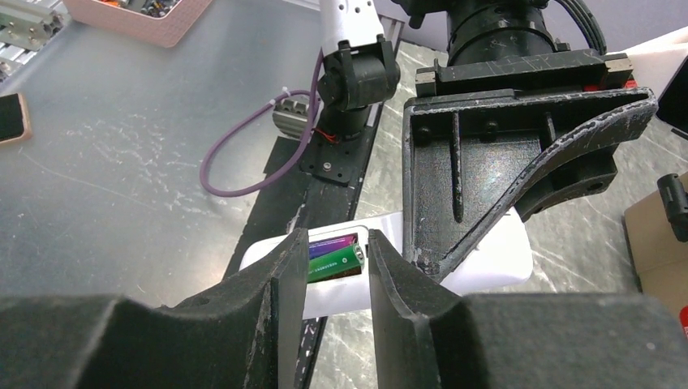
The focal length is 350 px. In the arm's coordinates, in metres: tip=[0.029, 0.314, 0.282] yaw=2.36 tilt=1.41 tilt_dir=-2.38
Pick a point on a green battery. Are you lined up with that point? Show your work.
Green battery: pixel (334, 264)
Where the gripper would land if lowered straight down: (331, 254)
Offset right in the picture ≈ 0.002 m
Offset up in the picture ≈ -0.005 m
Picture right, in the arm's axes = (cos(yaw), sin(yaw)) = (cos(2.36), sin(2.36)) = (-0.710, 0.704)
Picture up, in the arm's axes = (-sin(yaw), cos(yaw)) = (-0.704, -0.710)
Move = offset right × picture right + offset up × picture up = 0.002 × (-0.710, 0.704) + (-0.005) × (-0.704, -0.710) = (0.002, 0.005) m
Target = tip + move = (0.029, 0.314) + (0.002, 0.005) = (0.031, 0.319) m
Distance to move = √(0.002² + 0.005²) = 0.005 m
Lined up (within 0.02 m)? 0.005 < 0.02, so yes
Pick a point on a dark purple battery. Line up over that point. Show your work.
Dark purple battery: pixel (331, 241)
Where the gripper would land if lowered straight down: (331, 254)
Offset right in the picture ≈ 0.000 m
Offset up in the picture ≈ 0.007 m
Picture right, in the arm's axes = (cos(yaw), sin(yaw)) = (cos(2.36), sin(2.36)) = (-0.710, 0.704)
Picture up, in the arm's axes = (-sin(yaw), cos(yaw)) = (-0.704, -0.710)
Move = offset right × picture right + offset up × picture up = 0.000 × (-0.710, 0.704) + 0.007 × (-0.704, -0.710) = (-0.005, -0.005) m
Target = tip + move = (0.029, 0.314) + (-0.005, -0.005) = (0.024, 0.309) m
Distance to move = √((-0.005)² + (-0.005)²) = 0.007 m
Lined up before moving (within 0.02 m)? 0.007 < 0.02, so yes
